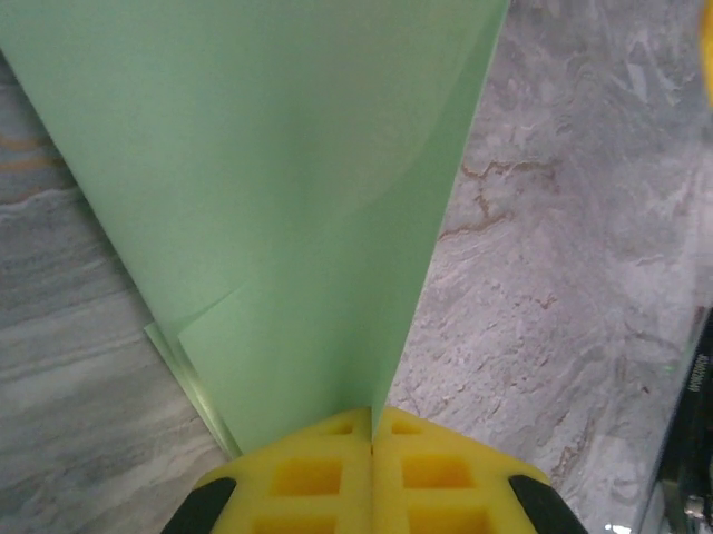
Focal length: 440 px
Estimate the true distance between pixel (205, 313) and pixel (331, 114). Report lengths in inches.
Around 1.9 in.
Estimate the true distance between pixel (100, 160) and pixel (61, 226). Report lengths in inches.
Around 0.4 in.
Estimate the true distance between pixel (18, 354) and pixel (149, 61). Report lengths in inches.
Around 1.8 in.
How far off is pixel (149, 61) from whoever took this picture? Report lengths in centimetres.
Estimated at 6.6 cm.
